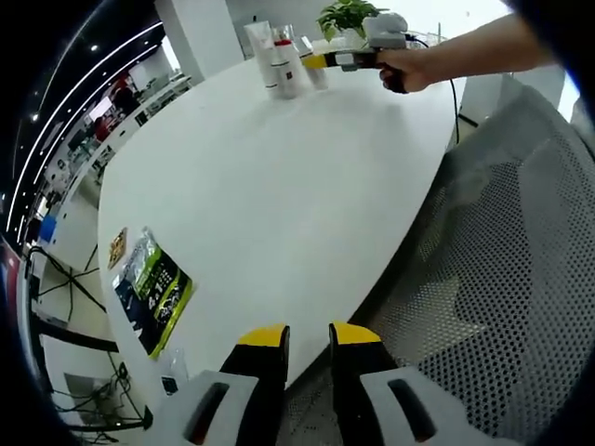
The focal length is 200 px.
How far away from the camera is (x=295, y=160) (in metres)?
0.228

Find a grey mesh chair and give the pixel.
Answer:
(502, 279)

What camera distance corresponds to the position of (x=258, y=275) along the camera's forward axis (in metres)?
0.164

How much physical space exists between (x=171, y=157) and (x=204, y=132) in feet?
0.276

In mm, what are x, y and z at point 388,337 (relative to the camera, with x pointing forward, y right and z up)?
(133, 66, -83)

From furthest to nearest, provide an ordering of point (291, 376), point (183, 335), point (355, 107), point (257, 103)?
point (257, 103), point (355, 107), point (183, 335), point (291, 376)

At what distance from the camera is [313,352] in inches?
5.08

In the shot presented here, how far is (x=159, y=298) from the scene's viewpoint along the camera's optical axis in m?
0.161

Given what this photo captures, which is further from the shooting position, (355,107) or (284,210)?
(355,107)

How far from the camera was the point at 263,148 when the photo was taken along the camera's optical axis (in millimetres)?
251

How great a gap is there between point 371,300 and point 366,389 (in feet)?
0.339

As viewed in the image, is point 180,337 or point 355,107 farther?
point 355,107

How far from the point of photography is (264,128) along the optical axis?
279 mm

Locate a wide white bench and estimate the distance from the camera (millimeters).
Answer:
(270, 185), 213 millimeters

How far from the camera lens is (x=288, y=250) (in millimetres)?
172

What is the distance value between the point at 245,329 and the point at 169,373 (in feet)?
0.346

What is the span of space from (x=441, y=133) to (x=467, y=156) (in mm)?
74

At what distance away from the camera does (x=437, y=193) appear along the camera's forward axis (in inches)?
7.39

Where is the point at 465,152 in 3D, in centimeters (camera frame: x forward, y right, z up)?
(18.5, 21.7, 11.1)
